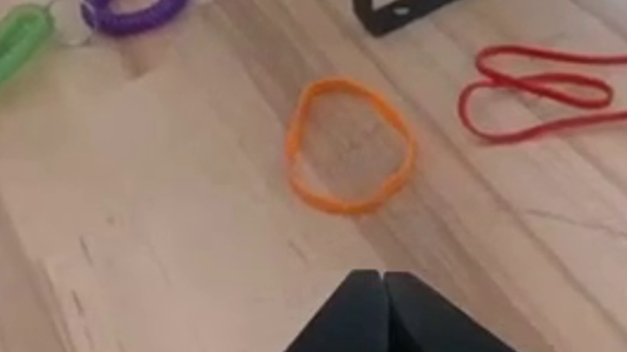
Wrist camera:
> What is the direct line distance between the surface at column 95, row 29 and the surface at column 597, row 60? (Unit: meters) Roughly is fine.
0.23 meters
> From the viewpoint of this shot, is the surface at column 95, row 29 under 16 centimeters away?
no
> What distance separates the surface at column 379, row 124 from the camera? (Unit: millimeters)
312 millimeters
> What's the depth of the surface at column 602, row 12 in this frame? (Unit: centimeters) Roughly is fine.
34 centimeters
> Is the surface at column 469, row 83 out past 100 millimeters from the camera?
yes
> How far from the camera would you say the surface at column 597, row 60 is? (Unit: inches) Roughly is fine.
12 inches
